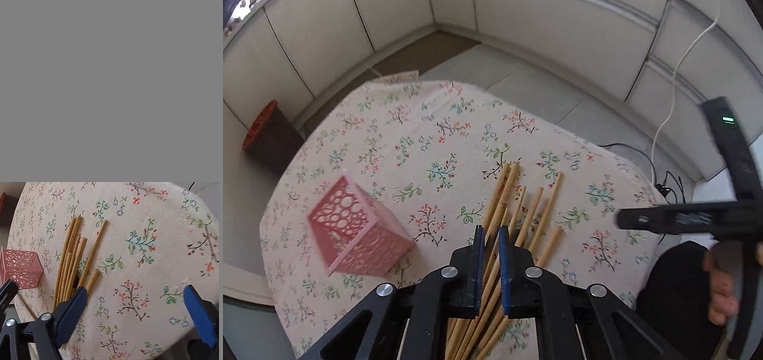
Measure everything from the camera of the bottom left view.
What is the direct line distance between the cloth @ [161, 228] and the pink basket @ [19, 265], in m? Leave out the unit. 0.293
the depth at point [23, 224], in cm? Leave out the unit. 40.1
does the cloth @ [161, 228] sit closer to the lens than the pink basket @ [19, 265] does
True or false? true
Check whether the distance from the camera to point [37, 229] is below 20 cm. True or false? false
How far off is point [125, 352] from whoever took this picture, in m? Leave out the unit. 0.195
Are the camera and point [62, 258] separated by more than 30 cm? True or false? false
